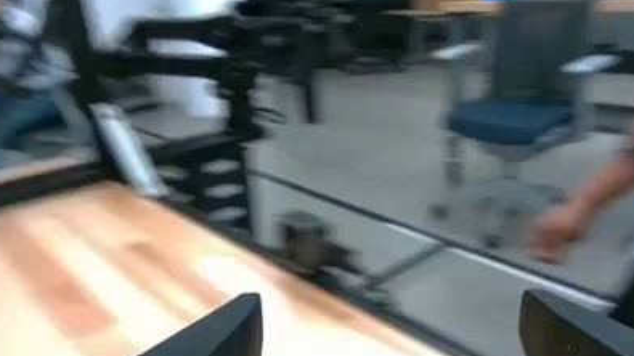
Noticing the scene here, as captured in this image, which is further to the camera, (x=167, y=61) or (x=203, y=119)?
(x=203, y=119)

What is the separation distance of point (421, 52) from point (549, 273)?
3.22 m

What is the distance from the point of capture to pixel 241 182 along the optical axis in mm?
945

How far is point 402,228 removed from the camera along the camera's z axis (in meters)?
2.77

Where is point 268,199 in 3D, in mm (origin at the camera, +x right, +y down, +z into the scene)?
(-303, 144, 3341)

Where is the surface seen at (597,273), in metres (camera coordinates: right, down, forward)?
(1.167, 0.395, 2.069)

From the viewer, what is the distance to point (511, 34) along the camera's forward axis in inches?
95.29

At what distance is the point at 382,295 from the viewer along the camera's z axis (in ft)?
1.43

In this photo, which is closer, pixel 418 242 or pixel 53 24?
pixel 53 24

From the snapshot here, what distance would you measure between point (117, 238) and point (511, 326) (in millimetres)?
1688

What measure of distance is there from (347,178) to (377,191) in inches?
12.78

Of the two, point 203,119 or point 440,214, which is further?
point 203,119

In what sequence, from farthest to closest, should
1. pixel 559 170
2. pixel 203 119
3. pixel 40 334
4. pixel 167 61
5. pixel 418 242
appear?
pixel 203 119 → pixel 559 170 → pixel 418 242 → pixel 167 61 → pixel 40 334

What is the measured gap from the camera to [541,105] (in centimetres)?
238.0

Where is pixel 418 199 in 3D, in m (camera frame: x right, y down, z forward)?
(0.615, 0.135, 3.129)

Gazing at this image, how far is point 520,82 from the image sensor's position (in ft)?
8.02

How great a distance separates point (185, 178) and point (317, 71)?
0.28 m

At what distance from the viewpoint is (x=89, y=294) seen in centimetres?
47.7

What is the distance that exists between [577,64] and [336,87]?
3756 mm

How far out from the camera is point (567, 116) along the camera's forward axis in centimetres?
226.1

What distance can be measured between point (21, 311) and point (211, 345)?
45.6 cm

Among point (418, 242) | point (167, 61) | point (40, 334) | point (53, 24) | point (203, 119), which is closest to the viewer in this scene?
point (40, 334)

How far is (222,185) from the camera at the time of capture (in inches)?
36.11
